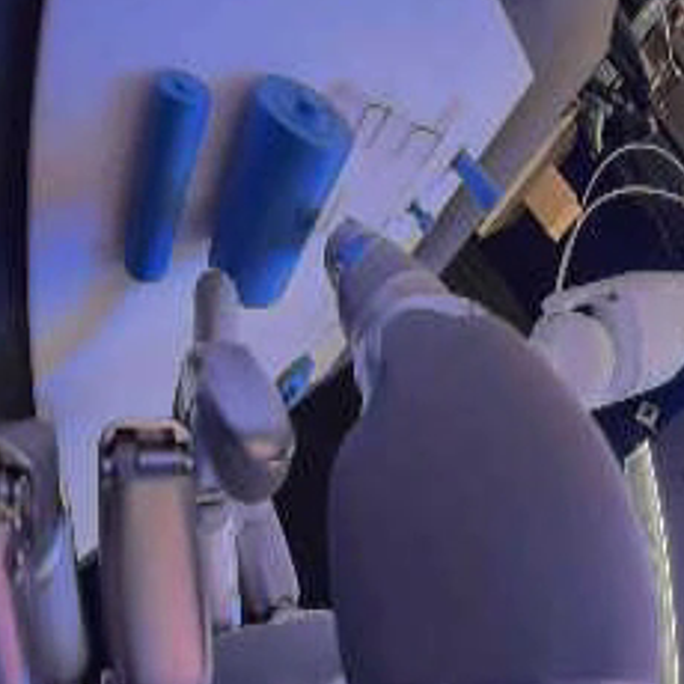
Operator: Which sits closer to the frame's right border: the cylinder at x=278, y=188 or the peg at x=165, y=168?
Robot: the cylinder
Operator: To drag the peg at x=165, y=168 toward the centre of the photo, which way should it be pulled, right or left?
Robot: right
